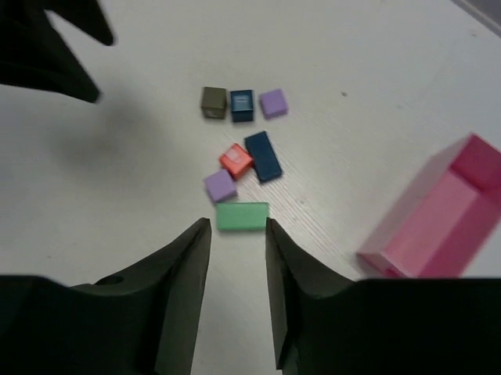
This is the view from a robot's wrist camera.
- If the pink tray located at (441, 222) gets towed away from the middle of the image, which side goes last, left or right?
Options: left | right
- left
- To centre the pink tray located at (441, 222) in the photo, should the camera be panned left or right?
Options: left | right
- right
